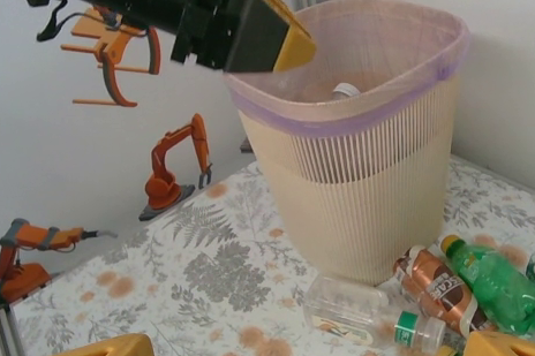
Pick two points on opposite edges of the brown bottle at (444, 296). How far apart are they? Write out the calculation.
Actual size ≈ 5.7 cm
Opposite edges: (427, 314), (461, 280)
Apparent size = √((461 − 427)² + (314 − 280)²) = 48 px
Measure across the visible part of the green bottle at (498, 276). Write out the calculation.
Actual size ≈ 5.8 cm
Opposite edges: (477, 298), (511, 264)
Apparent size = √((511 − 477)² + (298 − 264)²) = 48 px
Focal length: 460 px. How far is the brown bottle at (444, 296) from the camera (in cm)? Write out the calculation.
Distance = focal length × actual size ÷ apparent size = 460 × 5.7 ÷ 48 = 54.6 cm
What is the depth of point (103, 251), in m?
0.771
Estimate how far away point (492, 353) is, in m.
0.080
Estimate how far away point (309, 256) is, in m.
0.635
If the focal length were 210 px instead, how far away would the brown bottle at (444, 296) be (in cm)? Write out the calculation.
Distance = focal length × actual size ÷ apparent size = 210 × 5.7 ÷ 48 = 24.9 cm
